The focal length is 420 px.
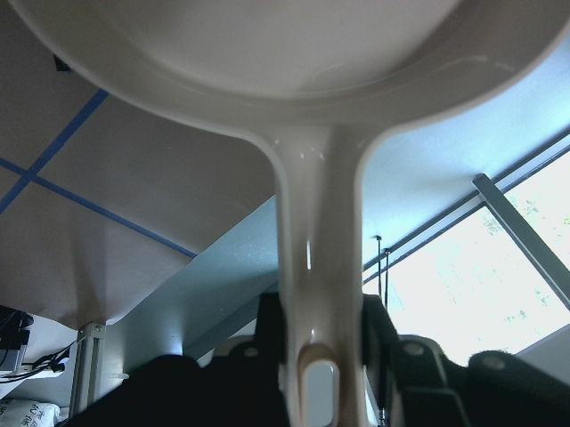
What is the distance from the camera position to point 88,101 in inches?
16.38

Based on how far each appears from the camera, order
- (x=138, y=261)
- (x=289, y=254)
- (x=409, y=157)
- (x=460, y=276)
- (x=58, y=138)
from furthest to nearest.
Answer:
(x=460, y=276), (x=409, y=157), (x=138, y=261), (x=58, y=138), (x=289, y=254)

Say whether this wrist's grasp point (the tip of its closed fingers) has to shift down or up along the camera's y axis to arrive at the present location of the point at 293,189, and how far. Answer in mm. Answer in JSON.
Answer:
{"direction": "up", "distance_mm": 47}

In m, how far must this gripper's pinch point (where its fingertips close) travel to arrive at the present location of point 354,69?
0.11

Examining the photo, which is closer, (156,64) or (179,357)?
(179,357)

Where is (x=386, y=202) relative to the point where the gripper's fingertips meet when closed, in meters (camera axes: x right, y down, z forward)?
(0.378, -0.082, 1.577)

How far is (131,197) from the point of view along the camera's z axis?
1.675ft

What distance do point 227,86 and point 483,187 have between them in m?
1.80

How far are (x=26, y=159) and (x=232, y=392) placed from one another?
459 mm

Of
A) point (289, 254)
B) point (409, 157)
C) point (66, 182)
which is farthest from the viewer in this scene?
point (409, 157)

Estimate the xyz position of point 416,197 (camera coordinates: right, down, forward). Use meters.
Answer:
(0.521, -0.063, 1.754)

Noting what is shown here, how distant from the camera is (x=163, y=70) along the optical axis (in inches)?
6.89

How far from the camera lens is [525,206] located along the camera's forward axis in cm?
179.6

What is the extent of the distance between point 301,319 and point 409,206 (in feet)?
5.63

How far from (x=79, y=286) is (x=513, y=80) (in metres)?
0.61

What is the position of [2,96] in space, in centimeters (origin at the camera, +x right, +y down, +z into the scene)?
(-27.6, -11.1, 39.4)

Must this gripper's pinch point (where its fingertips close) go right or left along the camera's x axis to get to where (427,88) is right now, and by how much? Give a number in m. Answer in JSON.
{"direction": "right", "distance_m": 0.042}

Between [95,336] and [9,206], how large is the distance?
0.884 feet

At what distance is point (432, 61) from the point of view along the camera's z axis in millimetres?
181

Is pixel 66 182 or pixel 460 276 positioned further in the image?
pixel 460 276

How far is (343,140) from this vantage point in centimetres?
14.6

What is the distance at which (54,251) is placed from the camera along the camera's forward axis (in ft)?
1.78

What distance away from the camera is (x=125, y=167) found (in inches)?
18.84

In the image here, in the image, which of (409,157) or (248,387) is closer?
(248,387)

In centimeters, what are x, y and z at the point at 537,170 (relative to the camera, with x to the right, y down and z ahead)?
(105.9, -18.4, 179.6)

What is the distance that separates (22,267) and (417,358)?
23.28 inches

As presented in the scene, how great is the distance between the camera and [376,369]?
12.7cm
